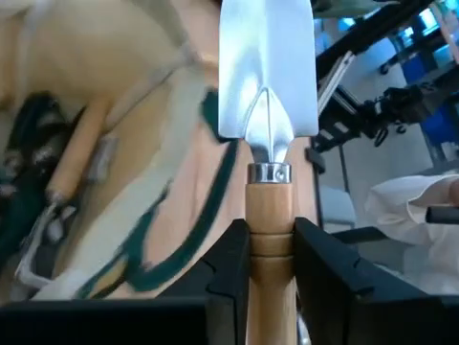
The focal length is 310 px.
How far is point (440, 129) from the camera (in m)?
3.260
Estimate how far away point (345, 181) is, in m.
2.473
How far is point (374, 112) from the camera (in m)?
0.778
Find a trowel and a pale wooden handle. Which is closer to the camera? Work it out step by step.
Trowel: at (268, 99), depth: about 10.0 cm
Pale wooden handle: at (68, 173), depth: about 21.3 cm
Compare the depths: 10.0 < 21.3
Closer to the camera: trowel
